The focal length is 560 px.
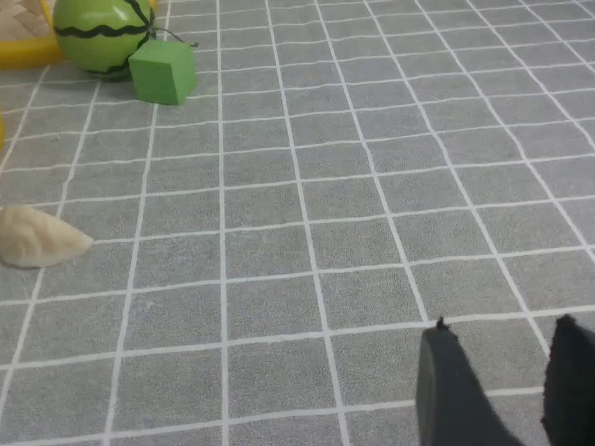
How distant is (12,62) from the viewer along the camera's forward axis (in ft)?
1.511

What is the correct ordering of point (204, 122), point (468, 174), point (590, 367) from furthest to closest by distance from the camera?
1. point (204, 122)
2. point (468, 174)
3. point (590, 367)

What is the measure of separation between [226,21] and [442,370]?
0.481m

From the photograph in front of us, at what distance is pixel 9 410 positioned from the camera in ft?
0.778

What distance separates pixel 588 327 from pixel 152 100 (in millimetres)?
318

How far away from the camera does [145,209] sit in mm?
331

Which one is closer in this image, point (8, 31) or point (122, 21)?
point (122, 21)

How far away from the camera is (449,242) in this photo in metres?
0.303

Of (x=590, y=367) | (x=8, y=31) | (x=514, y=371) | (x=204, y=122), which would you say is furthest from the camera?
(x=8, y=31)

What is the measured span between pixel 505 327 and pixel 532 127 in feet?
0.564

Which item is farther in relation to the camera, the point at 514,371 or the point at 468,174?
the point at 468,174

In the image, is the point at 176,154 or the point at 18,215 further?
the point at 176,154

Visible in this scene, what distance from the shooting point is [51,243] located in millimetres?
297

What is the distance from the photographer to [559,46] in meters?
0.460

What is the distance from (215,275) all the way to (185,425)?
3.27 inches

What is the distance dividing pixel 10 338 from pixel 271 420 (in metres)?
0.134

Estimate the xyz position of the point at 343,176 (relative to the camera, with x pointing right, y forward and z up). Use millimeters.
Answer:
(28, 348, 28)

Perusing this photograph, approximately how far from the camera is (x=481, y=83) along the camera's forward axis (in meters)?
0.422

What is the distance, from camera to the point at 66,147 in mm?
380

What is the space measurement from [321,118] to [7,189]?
211mm

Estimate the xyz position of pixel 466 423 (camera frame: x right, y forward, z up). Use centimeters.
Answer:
(2.5, 8.2, -2.9)

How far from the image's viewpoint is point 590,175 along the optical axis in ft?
1.116

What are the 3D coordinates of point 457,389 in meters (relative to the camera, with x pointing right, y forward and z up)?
(0.025, 0.089, -0.026)
